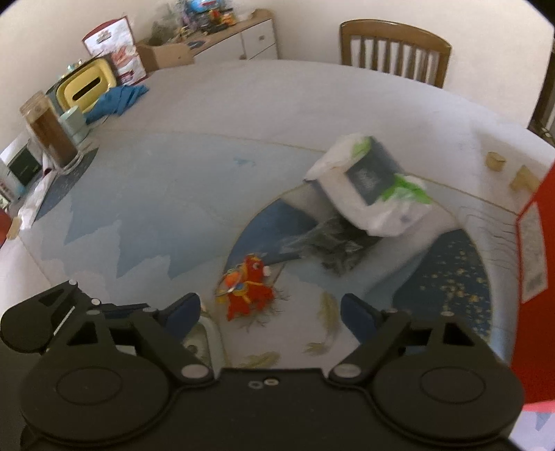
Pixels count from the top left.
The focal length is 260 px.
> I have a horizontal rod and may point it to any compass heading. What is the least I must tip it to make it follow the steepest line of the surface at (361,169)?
43 degrees.
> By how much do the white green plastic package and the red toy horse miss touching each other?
7.0 centimetres.
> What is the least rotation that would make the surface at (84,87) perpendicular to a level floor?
1 degree.
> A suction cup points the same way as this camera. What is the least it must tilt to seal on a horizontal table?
36 degrees.
